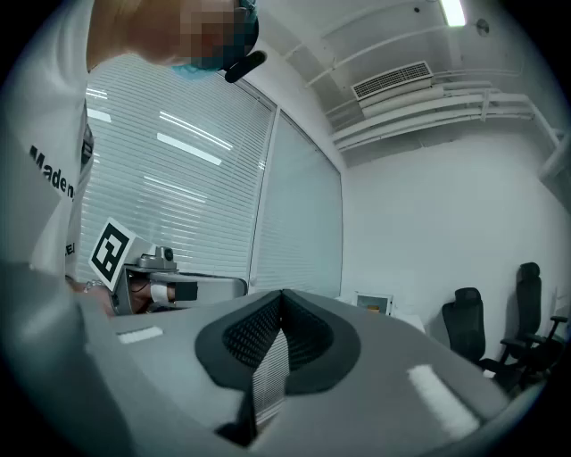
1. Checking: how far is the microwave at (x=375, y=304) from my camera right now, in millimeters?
1394 mm.
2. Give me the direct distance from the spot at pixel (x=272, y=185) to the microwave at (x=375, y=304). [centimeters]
184.3 cm.
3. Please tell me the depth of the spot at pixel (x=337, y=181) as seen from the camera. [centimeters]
175.7 cm.
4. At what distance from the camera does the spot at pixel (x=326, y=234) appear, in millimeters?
1389 mm.
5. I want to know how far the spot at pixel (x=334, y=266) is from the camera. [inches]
59.2 in.
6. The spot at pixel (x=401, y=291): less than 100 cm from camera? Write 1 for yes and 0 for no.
0
